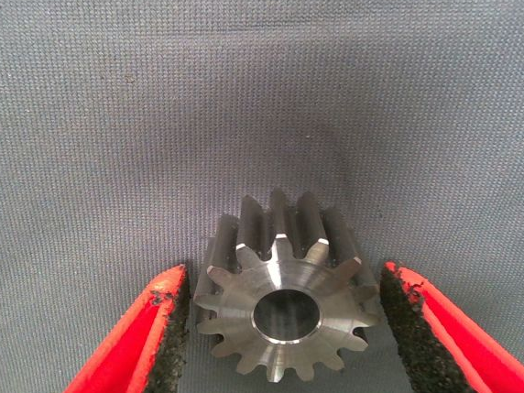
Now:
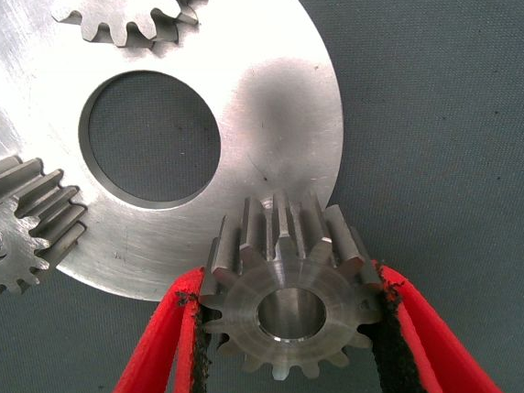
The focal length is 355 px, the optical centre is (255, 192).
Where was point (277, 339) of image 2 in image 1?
moved
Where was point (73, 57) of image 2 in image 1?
out of view
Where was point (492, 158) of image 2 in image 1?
out of view
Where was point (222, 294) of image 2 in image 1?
moved
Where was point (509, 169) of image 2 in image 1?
out of view
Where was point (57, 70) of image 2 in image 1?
out of view
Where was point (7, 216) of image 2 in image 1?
out of view
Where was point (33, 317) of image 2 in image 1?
out of view
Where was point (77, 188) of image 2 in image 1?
out of view
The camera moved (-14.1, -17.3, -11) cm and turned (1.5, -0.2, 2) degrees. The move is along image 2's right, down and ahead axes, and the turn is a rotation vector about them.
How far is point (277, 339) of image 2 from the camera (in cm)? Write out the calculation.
Match in image 1: it moved, so can't triangulate
Depth ≈ 8.2 cm
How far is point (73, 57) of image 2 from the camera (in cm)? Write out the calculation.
Match in image 1: out of view, so can't triangulate
Depth ≈ 11.1 cm
